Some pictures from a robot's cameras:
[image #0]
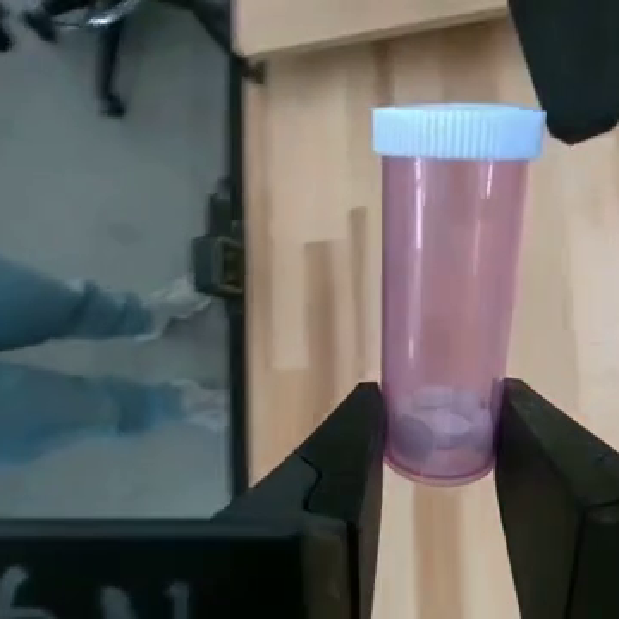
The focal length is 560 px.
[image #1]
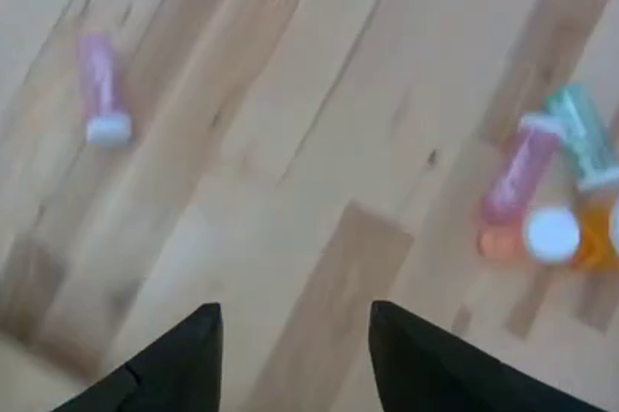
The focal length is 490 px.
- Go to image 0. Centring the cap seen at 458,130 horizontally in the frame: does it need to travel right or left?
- Left
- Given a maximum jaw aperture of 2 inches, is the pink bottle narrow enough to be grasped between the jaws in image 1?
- Yes
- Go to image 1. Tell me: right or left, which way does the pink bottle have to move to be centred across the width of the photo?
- Left
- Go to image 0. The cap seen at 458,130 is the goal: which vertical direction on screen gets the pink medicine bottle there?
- Up
